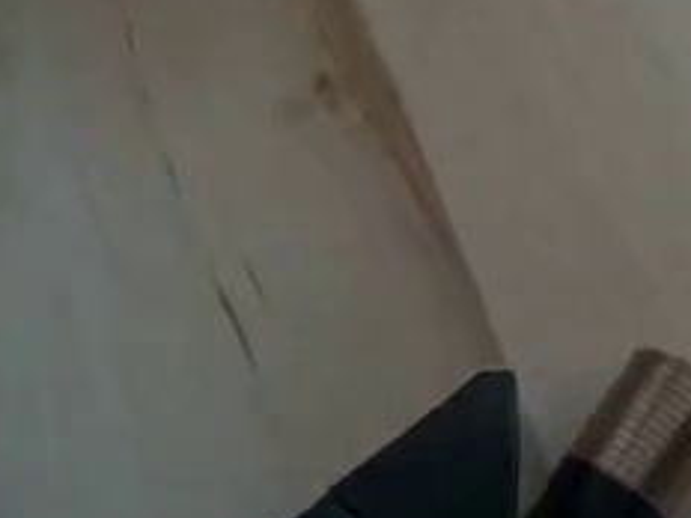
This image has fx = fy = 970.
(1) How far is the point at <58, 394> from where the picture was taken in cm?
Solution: 13.4 cm
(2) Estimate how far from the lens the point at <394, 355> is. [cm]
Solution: 12.8 cm
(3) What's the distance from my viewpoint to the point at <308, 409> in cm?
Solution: 12.7 cm
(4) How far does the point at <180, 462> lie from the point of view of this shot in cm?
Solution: 12.8 cm
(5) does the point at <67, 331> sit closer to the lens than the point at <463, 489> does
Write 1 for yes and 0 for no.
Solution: 0
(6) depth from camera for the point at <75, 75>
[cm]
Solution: 15.2 cm
